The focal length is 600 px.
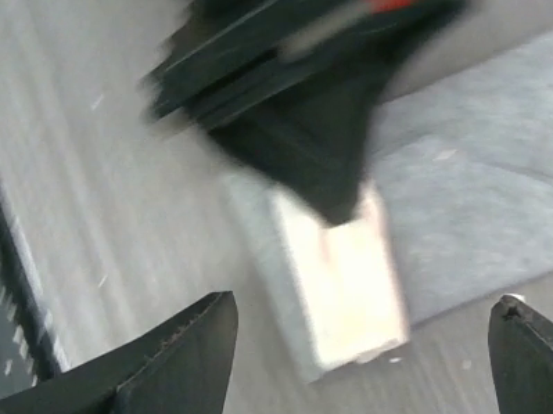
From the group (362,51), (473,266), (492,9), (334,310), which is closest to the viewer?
(362,51)

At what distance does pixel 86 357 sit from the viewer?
25.4 cm

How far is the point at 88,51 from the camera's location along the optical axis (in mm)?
275

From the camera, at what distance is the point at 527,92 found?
279 mm

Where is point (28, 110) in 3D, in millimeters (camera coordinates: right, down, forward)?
(-102, -40, 270)

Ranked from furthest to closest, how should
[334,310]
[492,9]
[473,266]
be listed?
1. [492,9]
2. [473,266]
3. [334,310]

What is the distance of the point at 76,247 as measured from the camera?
0.26 meters

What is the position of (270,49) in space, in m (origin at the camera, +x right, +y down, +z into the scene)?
(-0.001, -0.043, 0.170)

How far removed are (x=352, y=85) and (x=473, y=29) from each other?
4.99 inches

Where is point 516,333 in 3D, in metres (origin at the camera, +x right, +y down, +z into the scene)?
(0.048, 0.026, 0.115)

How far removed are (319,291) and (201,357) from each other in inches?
4.87

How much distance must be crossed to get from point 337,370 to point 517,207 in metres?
0.11

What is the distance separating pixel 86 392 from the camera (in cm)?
8.8

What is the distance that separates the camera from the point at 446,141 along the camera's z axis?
0.896 feet

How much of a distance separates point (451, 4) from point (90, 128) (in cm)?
16.6

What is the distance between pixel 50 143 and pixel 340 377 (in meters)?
0.16

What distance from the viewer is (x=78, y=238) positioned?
262 millimetres

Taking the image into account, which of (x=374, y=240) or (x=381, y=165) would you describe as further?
(x=381, y=165)

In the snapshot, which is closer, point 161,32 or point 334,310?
point 334,310

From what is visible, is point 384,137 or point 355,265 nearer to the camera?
point 355,265

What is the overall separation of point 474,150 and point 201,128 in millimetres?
135

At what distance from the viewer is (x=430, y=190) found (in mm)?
269

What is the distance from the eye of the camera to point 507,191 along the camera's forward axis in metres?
0.27
